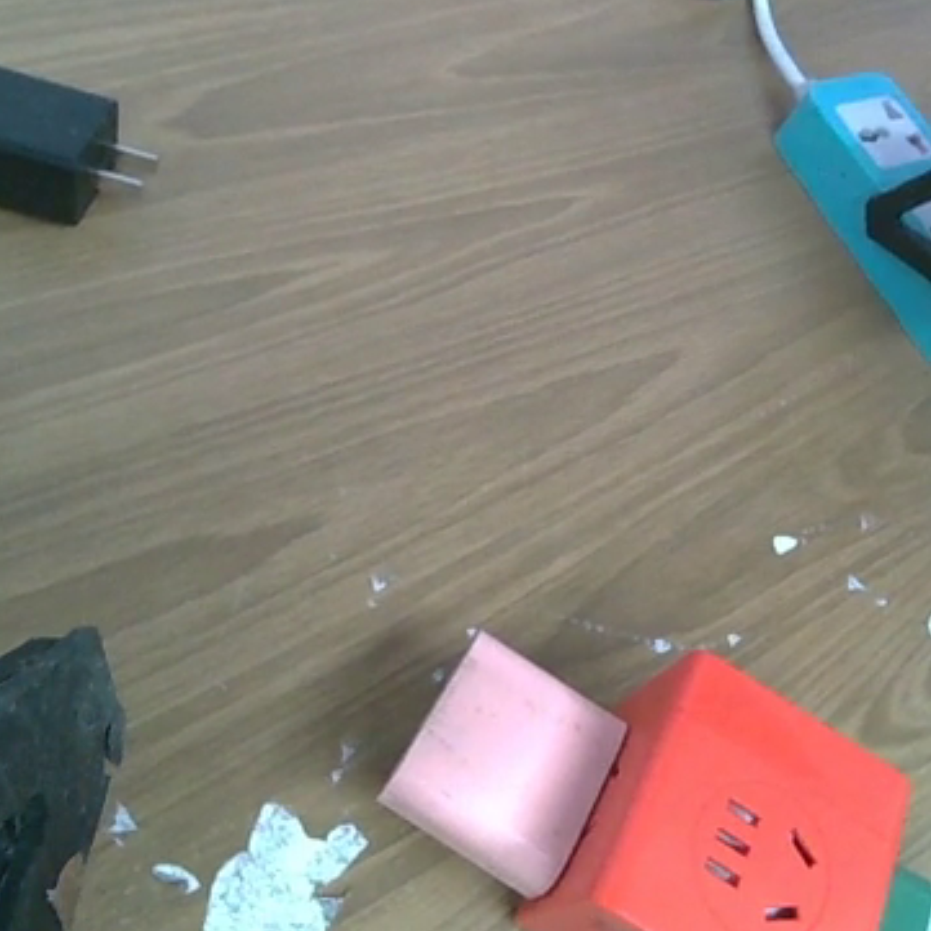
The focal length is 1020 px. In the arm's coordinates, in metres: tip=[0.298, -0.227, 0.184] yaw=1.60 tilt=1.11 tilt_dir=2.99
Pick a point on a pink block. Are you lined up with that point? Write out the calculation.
Pink block: pixel (504, 772)
Where the gripper would land if it went straight down: (323, 915)
Gap right in the image ≈ 0.031 m
Gap up in the image ≈ 0.024 m
Image right, in the arm's axes = (cos(yaw), sin(yaw)) = (cos(1.60), sin(1.60)) = (-0.029, 1.000)
Image up, in the arm's axes = (-sin(yaw), cos(yaw)) = (-1.000, -0.029)
Move = gap right * image right + gap up * image up = 0.031 * (-0.029, 1.000) + 0.024 * (-1.000, -0.029) = (-0.025, 0.030) m
New position = tip + move = (0.298, -0.227) + (-0.025, 0.030) = (0.273, -0.197) m
Distance to move = sqrt((-0.025)^2 + 0.030^2) = 0.039 m
Lined up (within 0.02 m)? 0.039 >= 0.02, so no
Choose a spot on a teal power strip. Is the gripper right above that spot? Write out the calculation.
Teal power strip: pixel (854, 140)
Where the gripper would land if it went straight down: (323, 915)
Gap right in the image ≈ 0.166 m
Gap up in the image ≈ 0.267 m
Image right, in the arm's axes = (cos(yaw), sin(yaw)) = (cos(1.60), sin(1.60)) = (-0.029, 1.000)
Image up, in the arm's axes = (-sin(yaw), cos(yaw)) = (-1.000, -0.029)
Move = gap right * image right + gap up * image up = 0.166 * (-0.029, 1.000) + 0.267 * (-1.000, -0.029) = (-0.272, 0.158) m
New position = tip + move = (0.298, -0.227) + (-0.272, 0.158) = (0.026, -0.069) m
Distance to move = sqrt((-0.272)^2 + 0.158^2) = 0.315 m
Lined up (within 0.02 m)? 0.315 >= 0.02, so no
